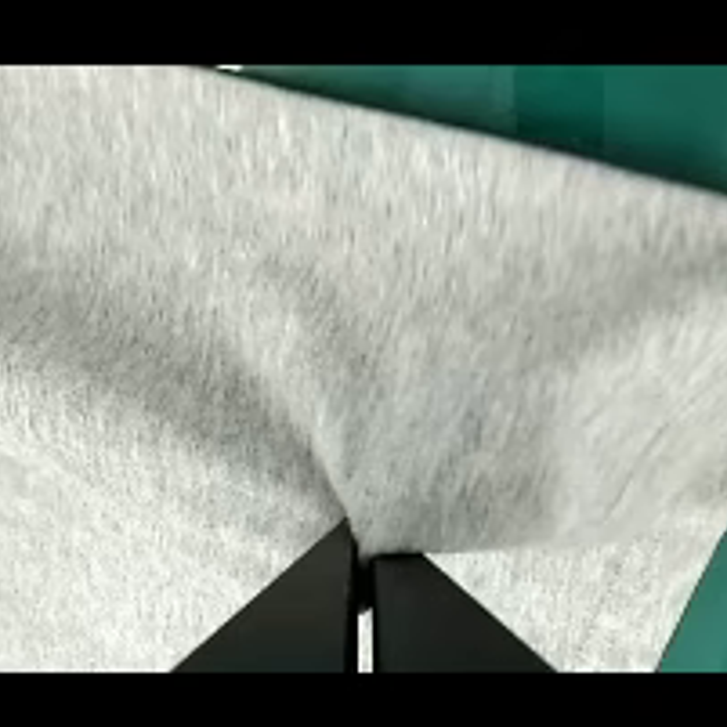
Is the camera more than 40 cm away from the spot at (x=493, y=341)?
no
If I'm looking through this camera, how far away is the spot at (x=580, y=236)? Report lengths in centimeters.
approximately 16.8 cm
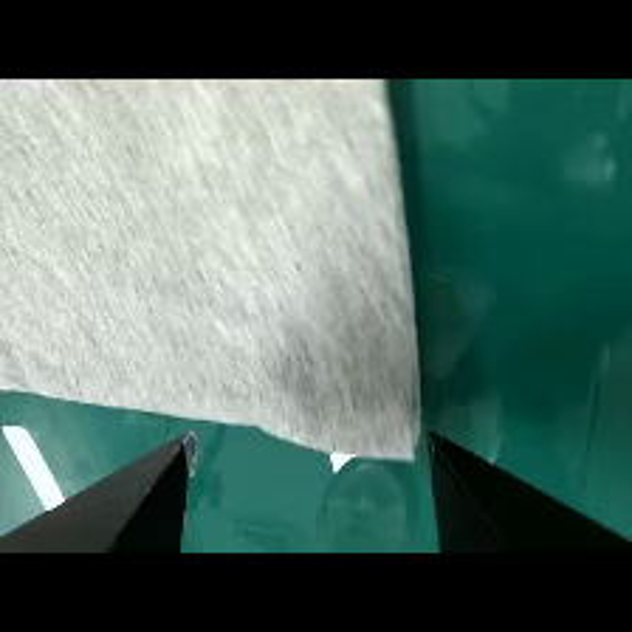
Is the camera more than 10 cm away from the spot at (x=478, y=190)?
yes
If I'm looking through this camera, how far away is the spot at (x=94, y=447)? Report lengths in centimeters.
approximately 22.5 cm
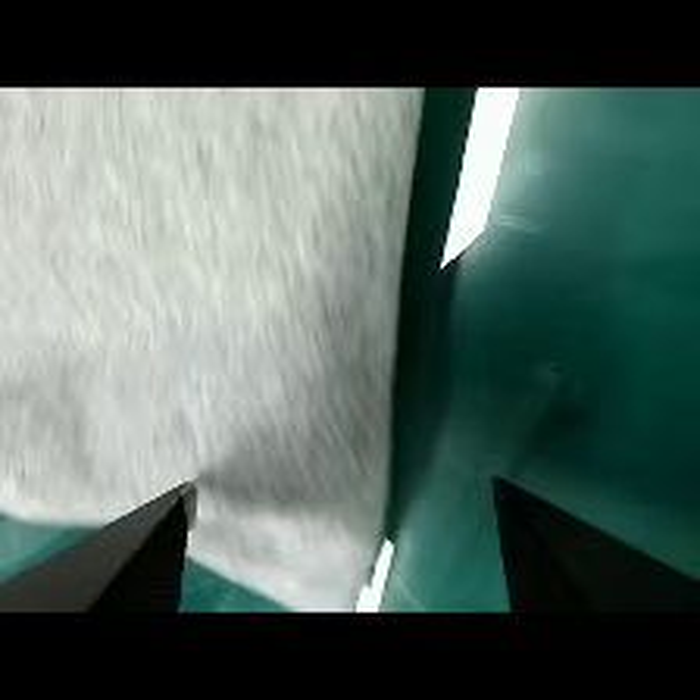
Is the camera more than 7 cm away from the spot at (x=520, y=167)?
yes
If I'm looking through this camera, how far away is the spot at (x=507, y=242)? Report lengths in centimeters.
approximately 14.2 cm
